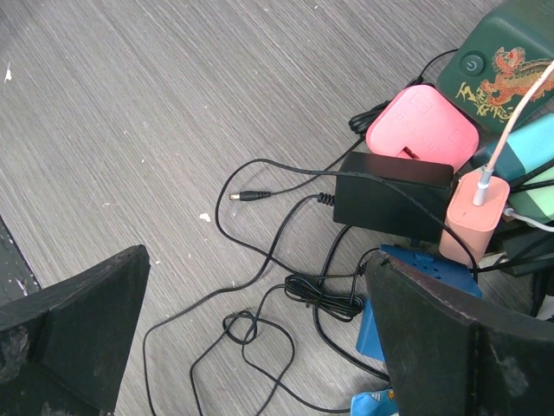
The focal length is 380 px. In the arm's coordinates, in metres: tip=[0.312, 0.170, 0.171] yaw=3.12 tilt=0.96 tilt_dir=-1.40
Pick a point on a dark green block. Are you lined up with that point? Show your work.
Dark green block: at (520, 35)
Where the gripper would land if lowered straight down: (309, 247)
Error right in the picture ≈ 0.126 m
Error up in the picture ≈ 0.116 m
Picture right, in the arm's axes = (cos(yaw), sin(yaw)) = (cos(3.12), sin(3.12)) = (-1.000, 0.022)
Picture up, in the arm's axes = (-sin(yaw), cos(yaw)) = (-0.022, -1.000)
Move = error right * picture right + error up * picture up = 0.126 * (-1.000, 0.022) + 0.116 * (-0.022, -1.000) = (-0.129, -0.113) m
New position = tip + move = (0.312, 0.170) + (-0.129, -0.113) = (0.183, 0.057) m
Length of the move = sqrt((-0.129)^2 + (-0.113)^2) = 0.171 m
Lined up (within 0.02 m)? 0.171 >= 0.02, so no
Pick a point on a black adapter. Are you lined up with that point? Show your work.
Black adapter: at (370, 205)
Where the gripper would land if lowered straight down: (309, 247)
Error right in the picture ≈ 0.047 m
Error up in the picture ≈ 0.029 m
Picture right, in the arm's axes = (cos(yaw), sin(yaw)) = (cos(3.12), sin(3.12)) = (-1.000, 0.022)
Picture up, in the arm's axes = (-sin(yaw), cos(yaw)) = (-0.022, -1.000)
Move = error right * picture right + error up * picture up = 0.047 * (-1.000, 0.022) + 0.029 * (-0.022, -1.000) = (-0.048, -0.028) m
New position = tip + move = (0.312, 0.170) + (-0.048, -0.028) = (0.264, 0.142) m
Length of the move = sqrt((-0.048)^2 + (-0.028)^2) = 0.056 m
Lined up (within 0.02 m)? 0.056 >= 0.02, so no
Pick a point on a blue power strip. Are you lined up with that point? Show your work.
Blue power strip: at (441, 269)
Where the gripper would land if lowered straight down: (309, 247)
Error right in the picture ≈ 0.090 m
Error up in the picture ≈ -0.012 m
Picture right, in the arm's axes = (cos(yaw), sin(yaw)) = (cos(3.12), sin(3.12)) = (-1.000, 0.022)
Picture up, in the arm's axes = (-sin(yaw), cos(yaw)) = (-0.022, -1.000)
Move = error right * picture right + error up * picture up = 0.090 * (-1.000, 0.022) + (-0.012) * (-0.022, -1.000) = (-0.090, 0.014) m
New position = tip + move = (0.312, 0.170) + (-0.090, 0.014) = (0.222, 0.184) m
Length of the move = sqrt((-0.090)^2 + 0.014^2) = 0.091 m
Lined up (within 0.02 m)? 0.091 >= 0.02, so no
